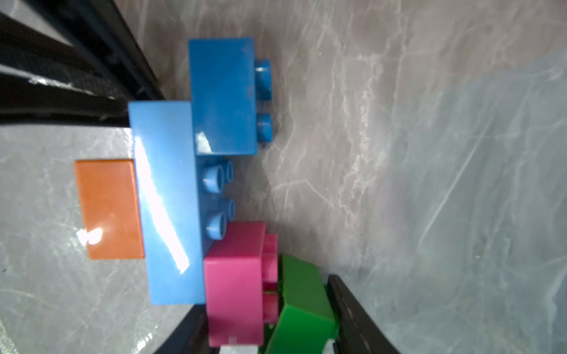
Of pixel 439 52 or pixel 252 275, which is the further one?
pixel 439 52

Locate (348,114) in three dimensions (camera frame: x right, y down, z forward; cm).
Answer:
(3.2, -2.5, 9.1)

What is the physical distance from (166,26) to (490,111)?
14.9 centimetres

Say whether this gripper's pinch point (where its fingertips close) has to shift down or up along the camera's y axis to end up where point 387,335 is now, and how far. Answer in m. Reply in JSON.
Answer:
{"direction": "down", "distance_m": 0.031}

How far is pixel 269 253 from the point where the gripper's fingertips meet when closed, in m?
0.031

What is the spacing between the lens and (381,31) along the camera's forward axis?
0.284ft

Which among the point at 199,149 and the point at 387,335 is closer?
the point at 199,149

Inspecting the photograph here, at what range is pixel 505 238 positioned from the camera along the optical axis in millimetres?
100

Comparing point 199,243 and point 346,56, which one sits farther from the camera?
point 346,56

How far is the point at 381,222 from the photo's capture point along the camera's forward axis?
0.098 m

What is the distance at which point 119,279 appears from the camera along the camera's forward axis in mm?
102

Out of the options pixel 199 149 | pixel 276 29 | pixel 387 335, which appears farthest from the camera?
pixel 387 335

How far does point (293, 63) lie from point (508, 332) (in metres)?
0.173

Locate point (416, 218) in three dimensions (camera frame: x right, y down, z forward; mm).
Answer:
(69, 21, 98)

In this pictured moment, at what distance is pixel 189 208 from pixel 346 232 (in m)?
0.074

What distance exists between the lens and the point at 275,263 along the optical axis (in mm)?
72

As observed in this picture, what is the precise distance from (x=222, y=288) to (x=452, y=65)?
0.420 feet

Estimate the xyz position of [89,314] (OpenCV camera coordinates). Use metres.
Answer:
(-0.099, 0.070, 0.105)

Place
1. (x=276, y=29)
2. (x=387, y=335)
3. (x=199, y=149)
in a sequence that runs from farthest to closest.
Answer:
(x=387, y=335) > (x=276, y=29) > (x=199, y=149)

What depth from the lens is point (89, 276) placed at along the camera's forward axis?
10.1cm

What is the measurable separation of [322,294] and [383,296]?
0.152 ft

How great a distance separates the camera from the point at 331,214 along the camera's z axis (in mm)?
97

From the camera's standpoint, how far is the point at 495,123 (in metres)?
0.092

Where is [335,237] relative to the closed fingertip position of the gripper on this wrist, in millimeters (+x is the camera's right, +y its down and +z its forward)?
(28, -20, 4)

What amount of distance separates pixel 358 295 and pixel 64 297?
0.152 metres

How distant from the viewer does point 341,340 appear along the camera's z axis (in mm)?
76

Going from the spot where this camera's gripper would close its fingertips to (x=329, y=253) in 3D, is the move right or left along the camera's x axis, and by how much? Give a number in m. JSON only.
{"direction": "right", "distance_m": 0.026}
